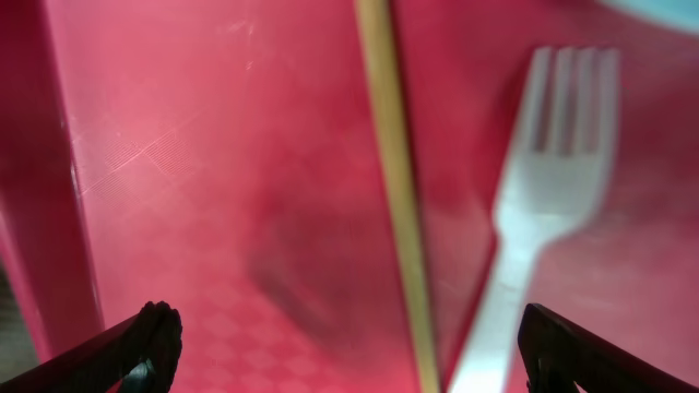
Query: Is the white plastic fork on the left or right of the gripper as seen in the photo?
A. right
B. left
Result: A.
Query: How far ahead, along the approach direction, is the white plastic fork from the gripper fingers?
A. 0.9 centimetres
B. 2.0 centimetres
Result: B.
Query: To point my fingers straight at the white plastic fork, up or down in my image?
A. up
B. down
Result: A.
